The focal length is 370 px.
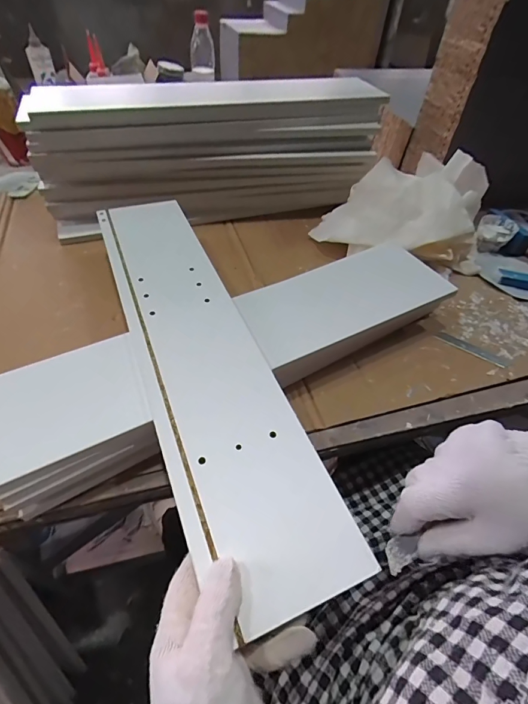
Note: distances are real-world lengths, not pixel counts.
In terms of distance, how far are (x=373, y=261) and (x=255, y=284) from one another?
178mm

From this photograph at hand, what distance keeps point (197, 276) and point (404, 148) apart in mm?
643

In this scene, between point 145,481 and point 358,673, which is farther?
point 145,481

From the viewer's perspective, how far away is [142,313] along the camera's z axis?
1.372 feet

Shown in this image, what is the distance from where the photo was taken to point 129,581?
3.303ft

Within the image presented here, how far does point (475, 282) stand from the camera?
0.614 metres

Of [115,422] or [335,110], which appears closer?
[115,422]

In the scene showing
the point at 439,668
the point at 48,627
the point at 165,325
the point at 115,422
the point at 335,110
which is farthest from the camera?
the point at 48,627

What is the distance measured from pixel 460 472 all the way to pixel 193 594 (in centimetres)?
19.8

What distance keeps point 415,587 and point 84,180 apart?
70.2 cm

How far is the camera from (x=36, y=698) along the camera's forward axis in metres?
0.688

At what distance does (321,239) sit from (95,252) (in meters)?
0.374

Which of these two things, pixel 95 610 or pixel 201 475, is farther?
pixel 95 610

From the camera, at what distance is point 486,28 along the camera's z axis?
1.899 ft

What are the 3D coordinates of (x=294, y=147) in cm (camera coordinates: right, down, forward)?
(5.1, -33.9, 61.6)

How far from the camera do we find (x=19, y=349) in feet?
1.519

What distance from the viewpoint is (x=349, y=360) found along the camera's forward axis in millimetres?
485

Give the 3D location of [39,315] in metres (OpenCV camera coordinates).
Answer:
(-0.310, -0.051, 0.512)

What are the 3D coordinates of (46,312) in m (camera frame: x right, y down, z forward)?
(-0.301, -0.054, 0.514)

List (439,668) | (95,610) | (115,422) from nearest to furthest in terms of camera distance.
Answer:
(439,668) → (115,422) → (95,610)

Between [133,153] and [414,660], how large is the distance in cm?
68.2

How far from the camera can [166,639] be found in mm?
224

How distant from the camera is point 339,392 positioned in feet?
1.467
